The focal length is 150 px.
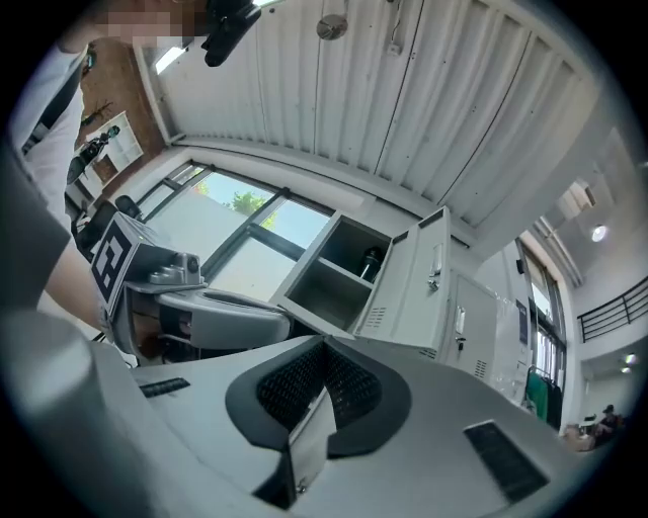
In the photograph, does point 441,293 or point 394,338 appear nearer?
point 441,293

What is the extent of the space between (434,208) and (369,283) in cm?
128.9

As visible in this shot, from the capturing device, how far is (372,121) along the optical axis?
1028 mm

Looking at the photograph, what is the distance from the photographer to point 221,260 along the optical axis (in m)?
1.26

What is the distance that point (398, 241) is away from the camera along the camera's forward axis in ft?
1.86

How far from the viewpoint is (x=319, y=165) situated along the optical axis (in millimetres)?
1427

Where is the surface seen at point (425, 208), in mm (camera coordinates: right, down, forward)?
(956, -467, 1241)

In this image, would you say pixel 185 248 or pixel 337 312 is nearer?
pixel 337 312

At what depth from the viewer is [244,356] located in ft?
0.21

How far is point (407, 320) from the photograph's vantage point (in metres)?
0.30

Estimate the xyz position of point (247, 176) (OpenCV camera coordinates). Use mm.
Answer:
(-1103, -1195, 1933)

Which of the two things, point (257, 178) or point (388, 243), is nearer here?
point (388, 243)

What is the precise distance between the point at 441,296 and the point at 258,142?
247.6cm

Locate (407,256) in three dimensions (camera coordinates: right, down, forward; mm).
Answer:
(255, -7, 431)

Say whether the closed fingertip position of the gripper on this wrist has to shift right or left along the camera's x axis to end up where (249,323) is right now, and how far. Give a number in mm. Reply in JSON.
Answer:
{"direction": "left", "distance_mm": 46}

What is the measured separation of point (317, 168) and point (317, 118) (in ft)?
1.67

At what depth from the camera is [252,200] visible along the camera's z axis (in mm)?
1744

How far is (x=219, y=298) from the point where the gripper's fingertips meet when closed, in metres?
0.11

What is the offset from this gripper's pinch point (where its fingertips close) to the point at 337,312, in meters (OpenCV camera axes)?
(0.086, 0.247, 0.722)

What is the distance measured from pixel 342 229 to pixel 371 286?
0.958 feet

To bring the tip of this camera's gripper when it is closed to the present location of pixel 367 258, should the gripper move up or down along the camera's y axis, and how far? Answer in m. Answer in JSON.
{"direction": "up", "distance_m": 0.054}

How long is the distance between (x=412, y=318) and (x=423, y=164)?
143.2cm

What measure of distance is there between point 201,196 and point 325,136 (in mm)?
1861

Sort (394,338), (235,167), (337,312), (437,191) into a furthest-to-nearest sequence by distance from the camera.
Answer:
(235,167)
(437,191)
(337,312)
(394,338)

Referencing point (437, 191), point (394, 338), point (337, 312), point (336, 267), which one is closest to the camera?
point (394, 338)

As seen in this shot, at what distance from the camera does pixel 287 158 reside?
1524 mm

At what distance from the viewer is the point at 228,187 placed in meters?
1.89
